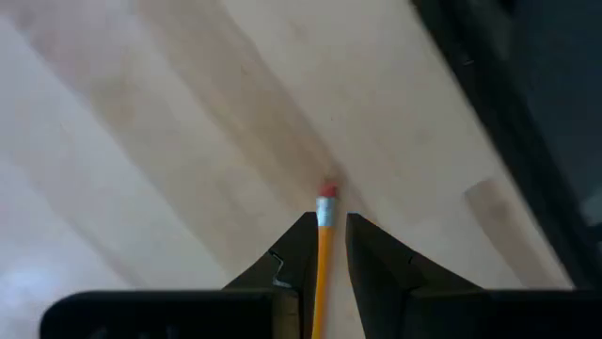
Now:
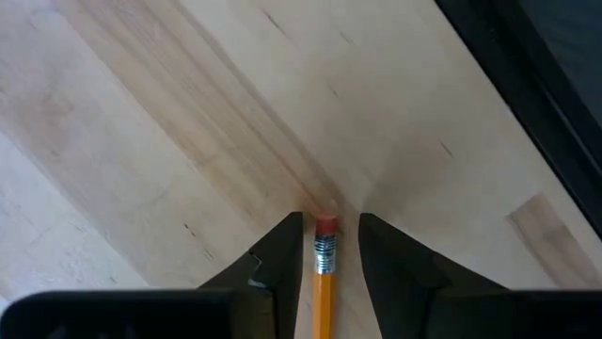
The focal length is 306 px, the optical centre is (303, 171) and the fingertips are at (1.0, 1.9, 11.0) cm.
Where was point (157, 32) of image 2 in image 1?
[207, 31]
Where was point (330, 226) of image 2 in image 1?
[329, 192]
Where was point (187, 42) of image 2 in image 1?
[229, 41]
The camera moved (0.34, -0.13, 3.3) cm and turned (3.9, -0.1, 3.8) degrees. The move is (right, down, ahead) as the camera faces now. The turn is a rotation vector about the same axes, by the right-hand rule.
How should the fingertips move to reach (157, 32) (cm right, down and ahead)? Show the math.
Match in image 1: (207, 31)
Lens distortion: small
Corrected for the turn = (207, 31) rotated by (-3.9, 0.1, -3.8) degrees = (202, 62)
Disparity in x = 202 - 157 = 45 px
Pixels from centre = 202 - 303 = -101 px
Depth = (focal length * move right - pixels from centre * move ahead) / disparity = (306 * 0.34 - (-101) * 3.3) / 45 = (104.04 - (-333.3)) / 45 = 437.34 / 45 = 9.7 cm
Right of the camera = (x - centre x) * depth / focal length = (157 - 303) * 9.7 / 306 = -4.6 cm
Down from the camera = (y - centre y) * depth / focal length = (32 - 171) * 9.7 / 306 = -4.4 cm
From the fingertips = (right, down, depth) - fingertips = (-4.6, -4.4, 9.7) - (1.0, 1.9, 11.0) = (-5.6, -6.3, -1.3) cm
Would the fingertips close on that exact spot? no
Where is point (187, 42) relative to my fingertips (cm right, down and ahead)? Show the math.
Match in image 1: (229, 41)
Lens distortion: small
Corrected for the turn = (229, 41) rotated by (-3.9, 0.1, -3.8) degrees = (224, 70)
Disparity in x = 224 - 187 = 37 px
Pixels from centre = 224 - 303 = -79 px
Depth = (focal length * move right - pixels from centre * move ahead) / disparity = (306 * 0.34 - (-79) * 3.3) / 37 = (104.04 - (-260.7)) / 37 = 364.74 / 37 = 9.9 cm
Right of the camera = (x - centre x) * depth / focal length = (187 - 303) * 9.9 / 306 = -3.8 cm
Down from the camera = (y - centre y) * depth / focal length = (42 - 171) * 9.9 / 306 = -4.2 cm
From the fingertips = (right, down, depth) - fingertips = (-3.8, -4.2, 9.9) - (1.0, 1.9, 11.0) = (-4.8, -6.1, -1.1) cm
Would the fingertips close on that exact spot? no
